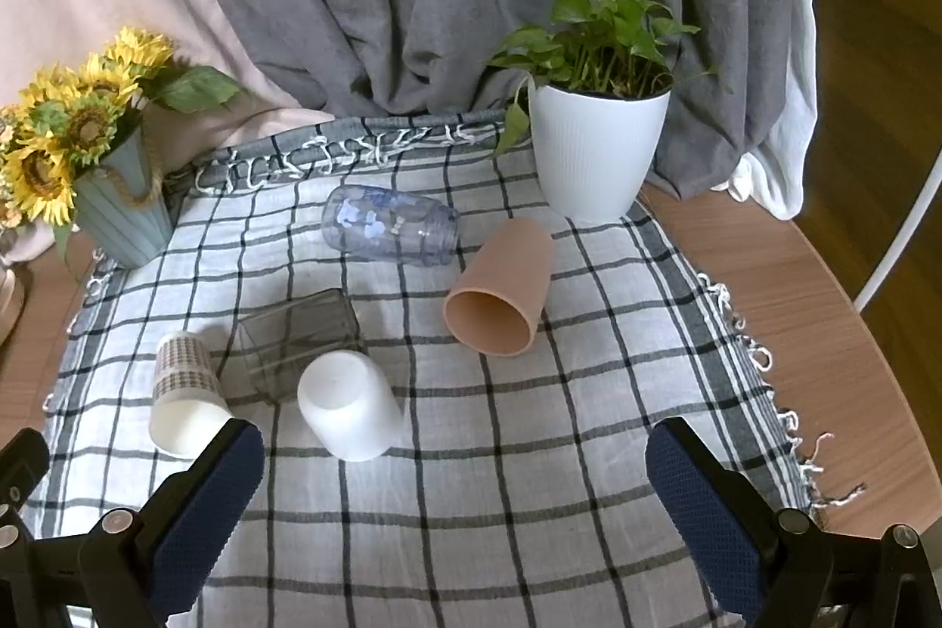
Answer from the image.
**Is pulling the sunflower vase to the left in the photo a way to move it away from the smoky square tumbler?
1. no
2. yes**
2

**Is the claim 'the sunflower vase is nearer the camera than the white cup at [348, 406]' false?
1. no
2. yes**
2

**If I flick the smoky square tumbler sideways toward whichever left-or-right border of the image is farthest, does it go left or right?
1. left
2. right**
2

**In a pixel editor, which arrow, right or left, would you hold to drag a marker placed on the plaid paper cup at [185, 393] over to the white cup at [348, 406]?
1. left
2. right**
2

**If the robot collected items in top-down order as shown in the photo, which of the smoky square tumbler or the sunflower vase would be collected earlier?
1. the smoky square tumbler
2. the sunflower vase**
2

**If a photographer sorted just the sunflower vase and the white cup at [348, 406] into near and far layers, would the sunflower vase go in the background or the foreground?
1. the background
2. the foreground**
1

